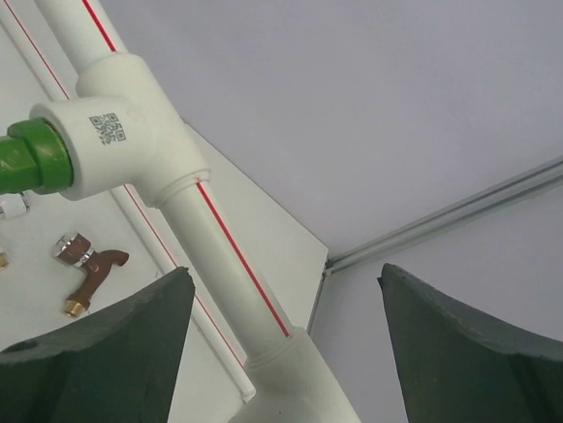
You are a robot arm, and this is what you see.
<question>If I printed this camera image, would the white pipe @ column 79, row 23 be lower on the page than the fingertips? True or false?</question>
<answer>False.</answer>
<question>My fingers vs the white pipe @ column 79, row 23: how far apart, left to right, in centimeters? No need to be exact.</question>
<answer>9 centimeters left to line up with the white pipe @ column 79, row 23.</answer>
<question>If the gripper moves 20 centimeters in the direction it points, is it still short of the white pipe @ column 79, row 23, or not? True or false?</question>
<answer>false</answer>
